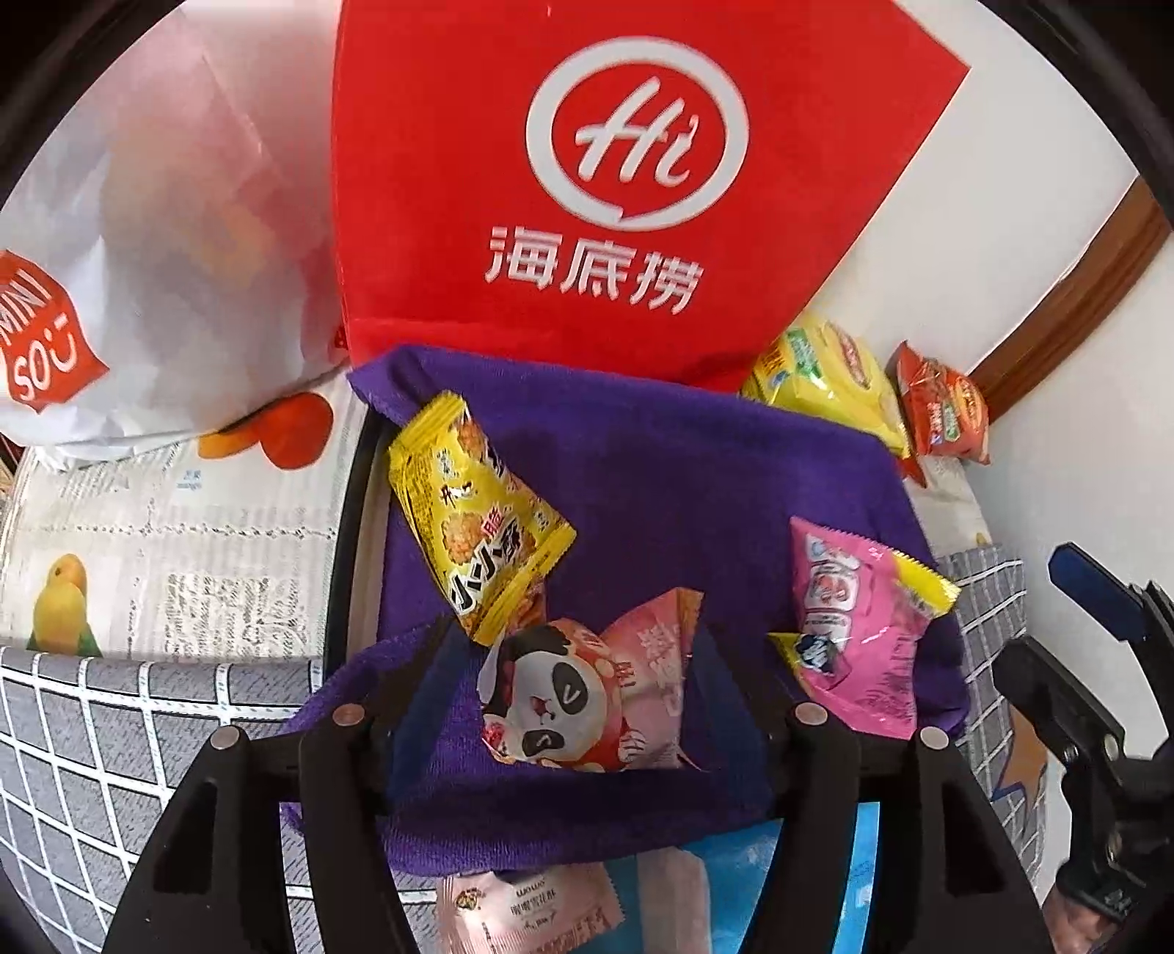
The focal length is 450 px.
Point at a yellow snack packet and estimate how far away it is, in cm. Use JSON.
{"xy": [491, 538], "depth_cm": 15.8}
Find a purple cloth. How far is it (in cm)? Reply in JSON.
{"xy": [679, 485], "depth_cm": 23.7}
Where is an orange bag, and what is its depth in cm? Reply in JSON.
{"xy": [947, 415], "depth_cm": 34.9}
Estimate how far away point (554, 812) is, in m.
0.13
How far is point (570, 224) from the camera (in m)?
0.16
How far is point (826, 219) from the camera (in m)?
0.15
